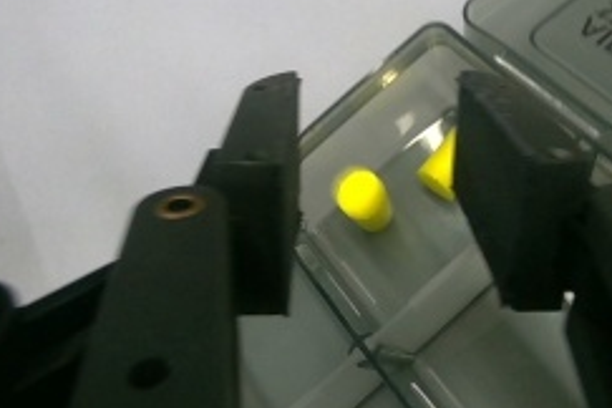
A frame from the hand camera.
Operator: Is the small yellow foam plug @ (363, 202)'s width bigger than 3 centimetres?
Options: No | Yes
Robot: No
